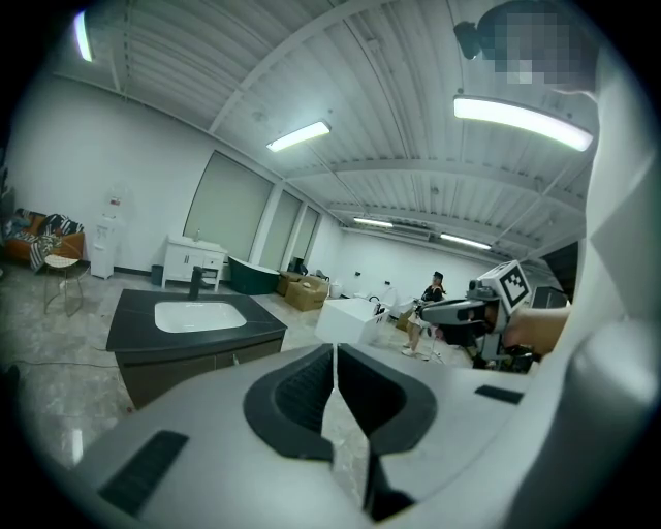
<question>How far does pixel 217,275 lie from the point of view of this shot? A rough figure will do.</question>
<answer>2.47 metres</answer>
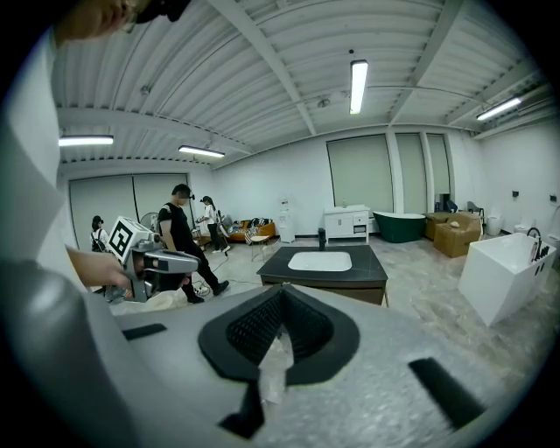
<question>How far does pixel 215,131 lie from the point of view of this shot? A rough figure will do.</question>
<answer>2.41 metres</answer>
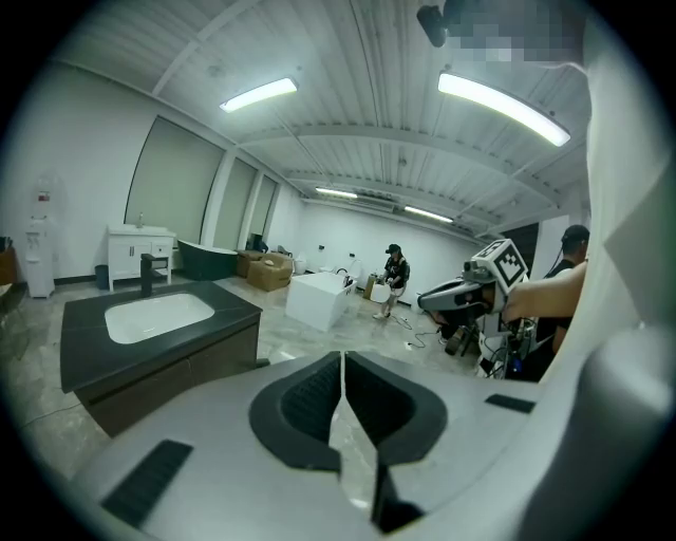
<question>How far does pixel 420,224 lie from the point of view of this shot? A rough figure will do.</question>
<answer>4.25 metres</answer>
